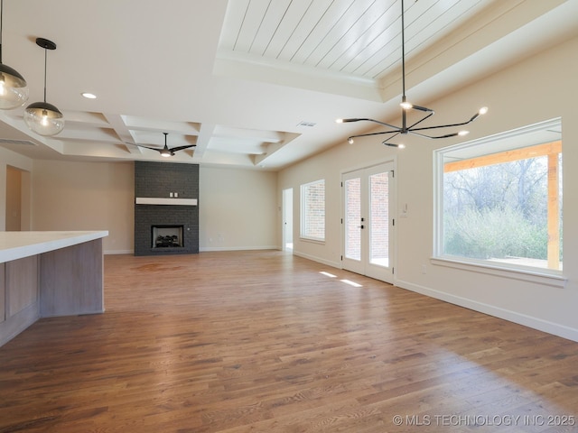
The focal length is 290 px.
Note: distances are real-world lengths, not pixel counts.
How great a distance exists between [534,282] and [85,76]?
17.4 ft

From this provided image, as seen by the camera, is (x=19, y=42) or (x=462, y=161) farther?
(x=462, y=161)

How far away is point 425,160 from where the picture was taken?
13.4 ft

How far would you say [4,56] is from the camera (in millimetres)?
2887

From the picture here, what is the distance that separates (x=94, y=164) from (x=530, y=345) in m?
10.0

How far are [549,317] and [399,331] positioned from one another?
55.7 inches

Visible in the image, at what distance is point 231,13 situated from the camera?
8.82ft

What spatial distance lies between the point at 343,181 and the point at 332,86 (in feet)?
8.48

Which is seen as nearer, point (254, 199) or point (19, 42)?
point (19, 42)

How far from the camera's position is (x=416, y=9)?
8.54ft

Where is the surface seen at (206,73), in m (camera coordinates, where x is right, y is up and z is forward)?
(-0.93, 1.61, 3.26)

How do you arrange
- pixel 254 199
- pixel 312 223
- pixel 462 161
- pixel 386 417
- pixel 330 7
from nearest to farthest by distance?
pixel 386 417 → pixel 330 7 → pixel 462 161 → pixel 312 223 → pixel 254 199

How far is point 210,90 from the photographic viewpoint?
3.69 metres

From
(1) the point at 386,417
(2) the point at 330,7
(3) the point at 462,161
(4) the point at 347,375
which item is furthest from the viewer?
(3) the point at 462,161

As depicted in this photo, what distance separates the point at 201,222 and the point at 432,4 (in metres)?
8.18

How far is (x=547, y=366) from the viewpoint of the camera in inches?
84.0

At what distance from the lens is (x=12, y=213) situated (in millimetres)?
7680

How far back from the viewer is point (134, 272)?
5.72 m

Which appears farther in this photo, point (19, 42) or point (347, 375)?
point (19, 42)

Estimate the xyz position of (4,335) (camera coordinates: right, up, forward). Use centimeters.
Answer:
(-242, -101, 246)

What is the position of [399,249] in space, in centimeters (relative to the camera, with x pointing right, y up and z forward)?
(176, -52, 460)

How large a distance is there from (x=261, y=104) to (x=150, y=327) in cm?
312

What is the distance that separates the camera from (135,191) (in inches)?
322
